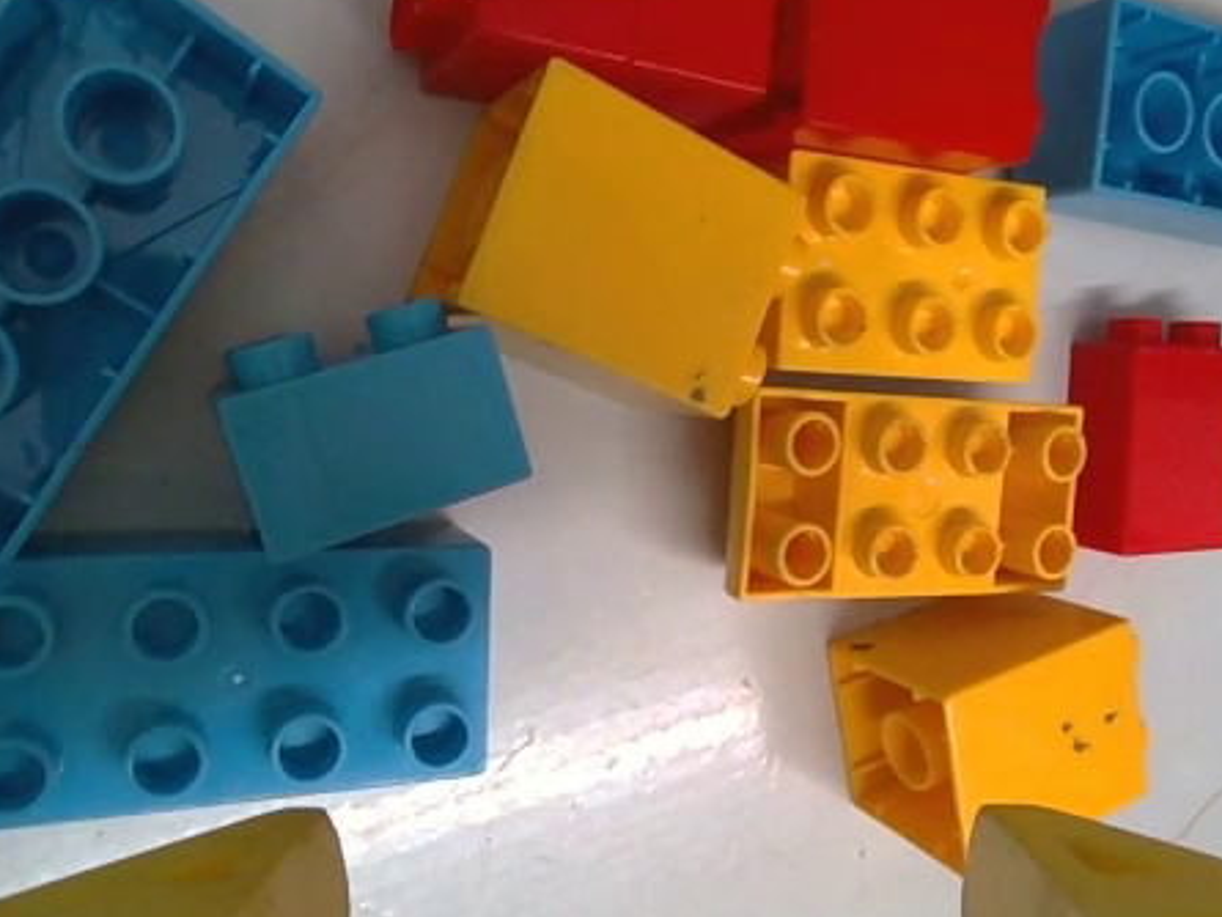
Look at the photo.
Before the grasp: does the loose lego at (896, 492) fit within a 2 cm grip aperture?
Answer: no
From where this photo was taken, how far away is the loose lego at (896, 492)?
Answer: 17 cm
